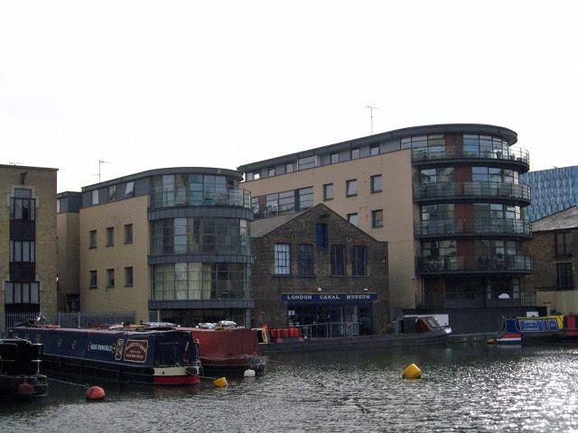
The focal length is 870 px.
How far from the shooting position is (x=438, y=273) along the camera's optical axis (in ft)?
220

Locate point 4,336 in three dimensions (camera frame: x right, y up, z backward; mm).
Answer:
(-16184, -6797, -49594)

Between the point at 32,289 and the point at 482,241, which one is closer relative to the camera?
the point at 32,289

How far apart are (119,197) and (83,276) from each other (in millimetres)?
6846

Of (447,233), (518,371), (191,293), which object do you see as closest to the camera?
(518,371)

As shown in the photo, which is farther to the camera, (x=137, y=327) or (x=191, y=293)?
(x=191, y=293)

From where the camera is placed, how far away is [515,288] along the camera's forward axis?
235 feet

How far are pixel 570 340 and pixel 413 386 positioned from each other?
30901 millimetres

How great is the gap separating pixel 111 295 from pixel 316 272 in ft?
46.8

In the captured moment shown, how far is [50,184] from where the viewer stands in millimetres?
55250

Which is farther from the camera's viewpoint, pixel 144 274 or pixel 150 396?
pixel 144 274

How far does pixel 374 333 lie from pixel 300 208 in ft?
54.0

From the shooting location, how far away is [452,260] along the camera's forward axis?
222 ft

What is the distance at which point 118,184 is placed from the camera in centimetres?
5981

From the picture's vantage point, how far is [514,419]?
23.5 m

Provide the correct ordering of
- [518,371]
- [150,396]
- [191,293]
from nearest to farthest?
[150,396]
[518,371]
[191,293]

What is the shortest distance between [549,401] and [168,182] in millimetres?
33945

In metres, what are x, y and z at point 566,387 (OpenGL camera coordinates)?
(9.66, -5.95, -30.38)

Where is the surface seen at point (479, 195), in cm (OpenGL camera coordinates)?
(1468, 164, -6744)

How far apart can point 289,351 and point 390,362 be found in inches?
358

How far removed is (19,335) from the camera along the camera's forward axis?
44969 mm

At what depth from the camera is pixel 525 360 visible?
4338cm

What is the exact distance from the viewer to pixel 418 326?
6147 cm
